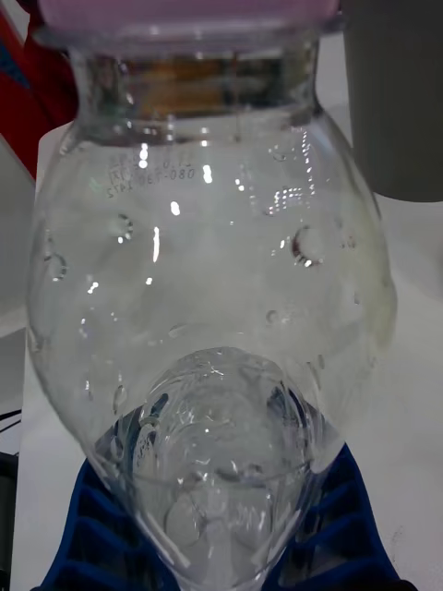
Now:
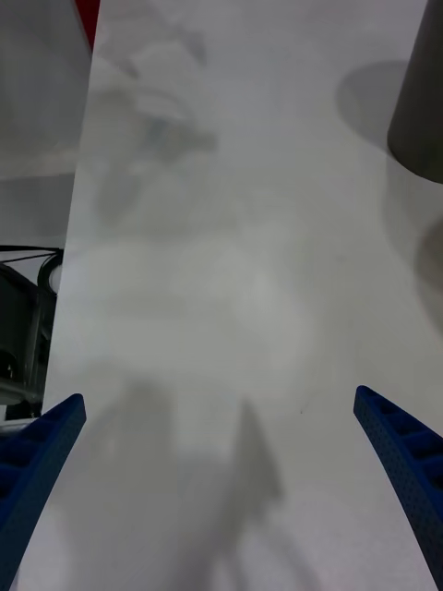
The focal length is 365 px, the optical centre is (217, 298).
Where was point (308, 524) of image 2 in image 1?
out of view
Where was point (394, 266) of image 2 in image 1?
[422, 316]
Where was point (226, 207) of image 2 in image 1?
[198, 309]
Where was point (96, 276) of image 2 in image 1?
[59, 443]
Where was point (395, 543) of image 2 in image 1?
out of view
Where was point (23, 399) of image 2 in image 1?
out of view
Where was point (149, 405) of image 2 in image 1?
out of view
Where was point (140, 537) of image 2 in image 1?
out of view
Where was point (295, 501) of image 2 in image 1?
out of view
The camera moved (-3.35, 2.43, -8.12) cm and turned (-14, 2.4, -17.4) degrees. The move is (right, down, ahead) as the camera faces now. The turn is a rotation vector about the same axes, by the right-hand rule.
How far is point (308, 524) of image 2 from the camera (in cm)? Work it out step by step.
In image 1: out of view, so can't triangulate
Estimated depth ≈ 27.7 cm
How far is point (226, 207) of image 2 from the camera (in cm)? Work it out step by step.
In image 1: (198, 309)
Lens distortion: small
Corrected for the turn = (198, 309) rotated by (14, -2.4, 17.4) degrees = (193, 211)
Disparity in x = 193 - 226 = -33 px
Pixels from centre = 193 - 217 = -24 px
Depth = (focal length · move right - pixels from centre · move ahead) / disparity = (365 · (-3.35) - (-24) · (-8.12)) / (-33) = (-1222.75 - 194.88) / (-33) = -1417.63 / (-33) = 43.0 cm
